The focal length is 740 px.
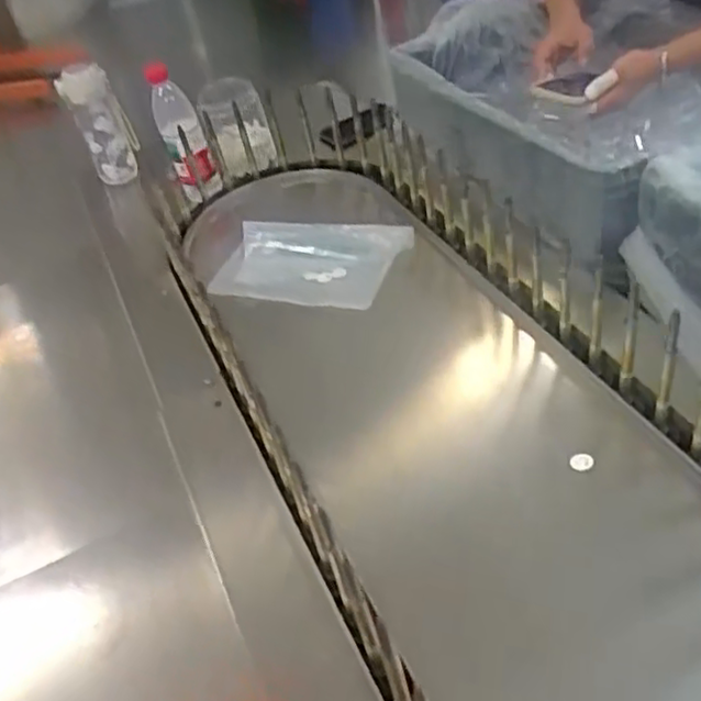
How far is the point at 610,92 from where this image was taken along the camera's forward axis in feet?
3.288

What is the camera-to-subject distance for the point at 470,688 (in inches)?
28.76

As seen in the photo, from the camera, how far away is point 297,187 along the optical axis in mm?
1177

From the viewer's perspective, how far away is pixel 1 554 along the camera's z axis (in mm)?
952

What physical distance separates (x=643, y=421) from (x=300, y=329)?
0.437 meters

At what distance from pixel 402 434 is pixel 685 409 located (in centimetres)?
33.1

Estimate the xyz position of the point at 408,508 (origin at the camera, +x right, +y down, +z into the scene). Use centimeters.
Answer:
(6.8, 18.7, 88.2)

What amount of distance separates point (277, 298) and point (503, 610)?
0.472 metres

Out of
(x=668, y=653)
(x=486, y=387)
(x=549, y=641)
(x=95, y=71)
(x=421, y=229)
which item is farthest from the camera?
(x=95, y=71)

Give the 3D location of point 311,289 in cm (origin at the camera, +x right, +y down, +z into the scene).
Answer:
(-5.1, -8.0, 98.0)

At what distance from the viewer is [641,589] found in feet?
2.160

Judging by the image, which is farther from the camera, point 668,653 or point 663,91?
point 663,91

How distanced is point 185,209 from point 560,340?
1.941 ft

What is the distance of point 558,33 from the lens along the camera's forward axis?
1048 mm

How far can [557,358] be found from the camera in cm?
82.1

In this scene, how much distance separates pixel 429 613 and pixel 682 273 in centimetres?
45.1

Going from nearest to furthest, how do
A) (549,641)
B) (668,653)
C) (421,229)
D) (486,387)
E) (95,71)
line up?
(668,653) < (549,641) < (486,387) < (421,229) < (95,71)

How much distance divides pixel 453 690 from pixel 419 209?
0.627 m

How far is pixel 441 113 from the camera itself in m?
1.031

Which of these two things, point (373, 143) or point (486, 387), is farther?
point (373, 143)

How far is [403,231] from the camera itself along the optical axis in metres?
1.014

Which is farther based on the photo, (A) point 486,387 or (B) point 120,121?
(B) point 120,121

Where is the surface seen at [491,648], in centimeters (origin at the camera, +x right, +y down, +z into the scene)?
(13.9, 29.4, 73.3)
